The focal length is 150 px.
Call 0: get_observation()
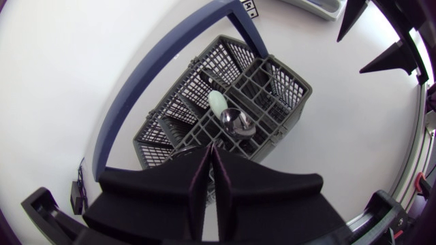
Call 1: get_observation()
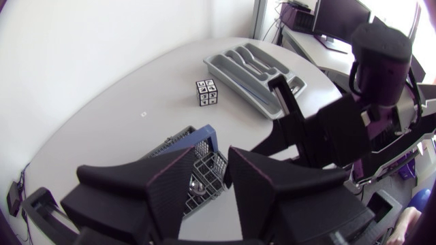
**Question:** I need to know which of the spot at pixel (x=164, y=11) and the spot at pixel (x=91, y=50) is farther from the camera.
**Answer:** spot at pixel (x=164, y=11)

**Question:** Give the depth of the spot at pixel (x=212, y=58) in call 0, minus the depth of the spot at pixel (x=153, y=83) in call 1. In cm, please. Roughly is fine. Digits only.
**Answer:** -37

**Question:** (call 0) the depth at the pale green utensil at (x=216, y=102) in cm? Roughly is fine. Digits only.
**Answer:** 12

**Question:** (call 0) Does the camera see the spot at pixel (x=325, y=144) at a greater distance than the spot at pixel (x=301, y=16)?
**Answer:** no

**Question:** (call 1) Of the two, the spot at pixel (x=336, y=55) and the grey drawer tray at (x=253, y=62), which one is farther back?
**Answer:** spot at pixel (x=336, y=55)

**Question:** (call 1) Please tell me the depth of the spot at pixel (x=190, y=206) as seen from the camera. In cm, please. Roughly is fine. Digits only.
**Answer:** 23

